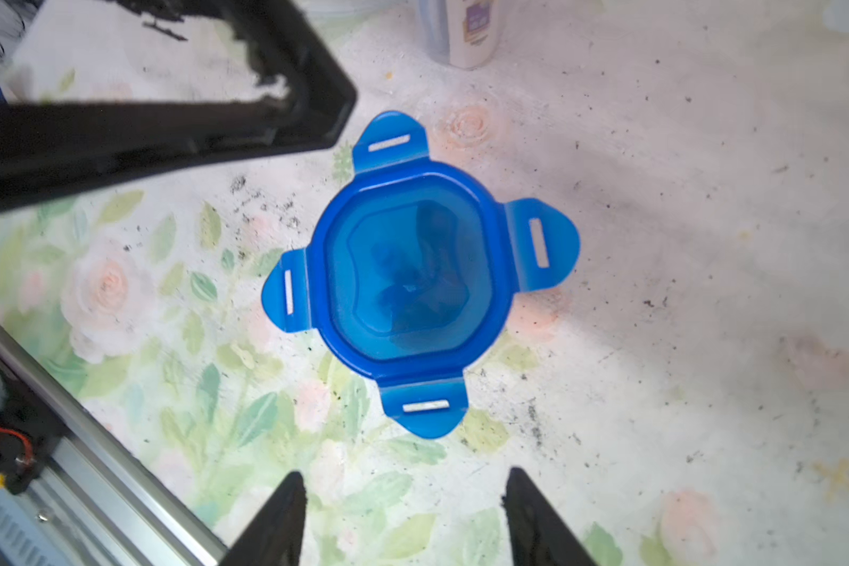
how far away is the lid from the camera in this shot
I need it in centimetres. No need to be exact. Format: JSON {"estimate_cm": 14}
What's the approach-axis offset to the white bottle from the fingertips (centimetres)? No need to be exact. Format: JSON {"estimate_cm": 25}
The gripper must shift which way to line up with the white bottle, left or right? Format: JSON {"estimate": "right"}
